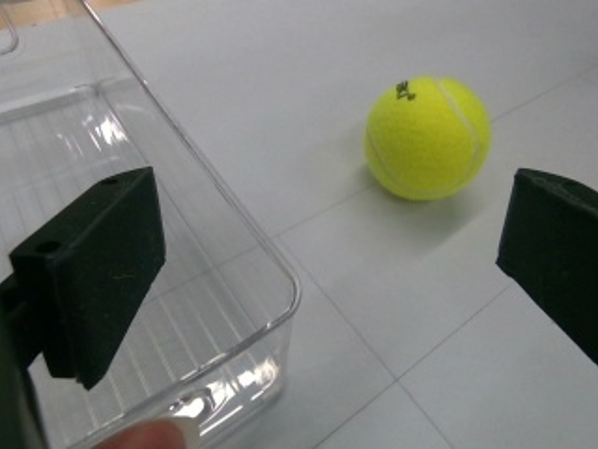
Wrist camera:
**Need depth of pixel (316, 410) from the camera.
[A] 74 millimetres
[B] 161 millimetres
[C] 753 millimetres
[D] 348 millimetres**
[B] 161 millimetres

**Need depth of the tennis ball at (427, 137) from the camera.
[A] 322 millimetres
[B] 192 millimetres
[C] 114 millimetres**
[B] 192 millimetres

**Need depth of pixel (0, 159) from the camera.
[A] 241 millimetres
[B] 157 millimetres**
[A] 241 millimetres

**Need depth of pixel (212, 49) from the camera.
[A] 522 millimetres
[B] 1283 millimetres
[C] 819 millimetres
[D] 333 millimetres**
[D] 333 millimetres

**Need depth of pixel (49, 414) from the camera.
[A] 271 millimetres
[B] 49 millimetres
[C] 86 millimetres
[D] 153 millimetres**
[D] 153 millimetres

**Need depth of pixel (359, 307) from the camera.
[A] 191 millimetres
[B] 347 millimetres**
[A] 191 millimetres

